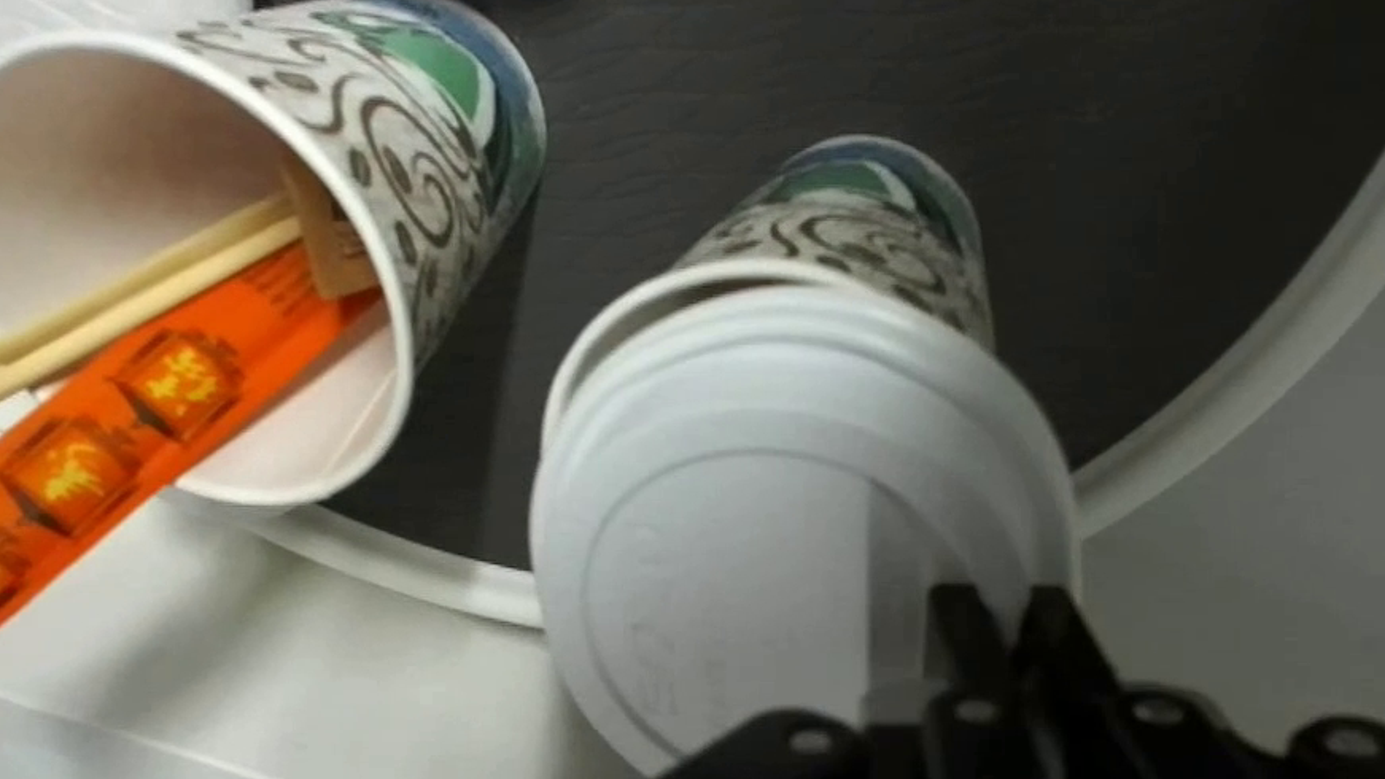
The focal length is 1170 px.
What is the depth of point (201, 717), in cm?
34.7
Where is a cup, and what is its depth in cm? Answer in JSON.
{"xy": [873, 231], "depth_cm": 21.4}
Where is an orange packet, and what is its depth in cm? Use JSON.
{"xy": [62, 482], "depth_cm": 21.6}
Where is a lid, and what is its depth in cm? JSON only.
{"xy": [743, 555], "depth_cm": 17.7}
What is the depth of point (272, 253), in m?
0.245
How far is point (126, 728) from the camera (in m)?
0.341
